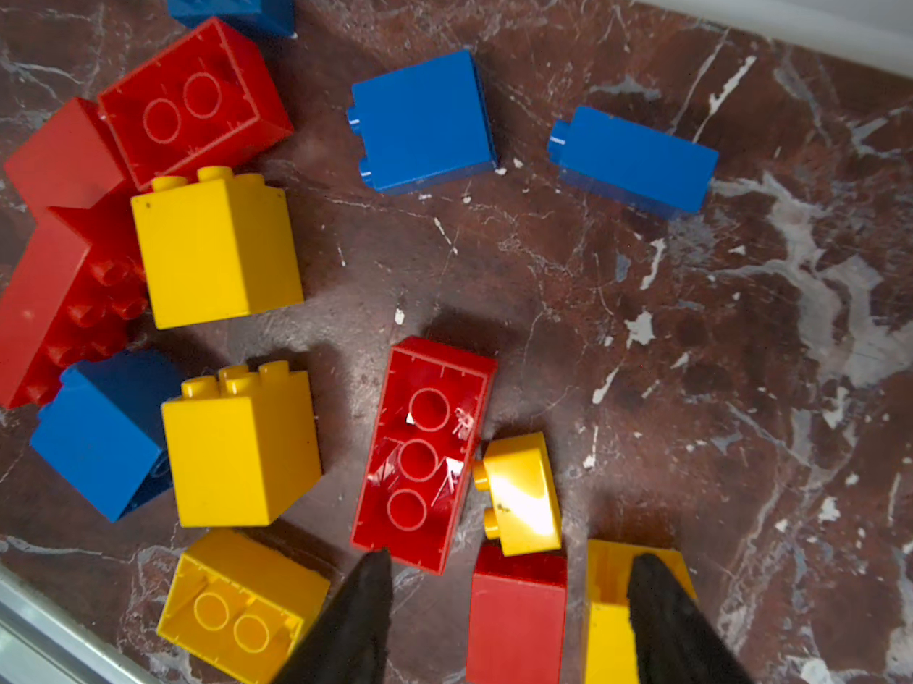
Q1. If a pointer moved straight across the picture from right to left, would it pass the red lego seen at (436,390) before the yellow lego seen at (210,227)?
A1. Yes

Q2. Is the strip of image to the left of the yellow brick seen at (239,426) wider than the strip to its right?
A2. No

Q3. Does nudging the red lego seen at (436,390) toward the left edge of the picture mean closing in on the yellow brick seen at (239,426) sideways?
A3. Yes

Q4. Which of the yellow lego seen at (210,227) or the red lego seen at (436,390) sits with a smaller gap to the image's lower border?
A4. The red lego

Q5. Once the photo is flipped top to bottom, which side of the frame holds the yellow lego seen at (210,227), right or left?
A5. Left

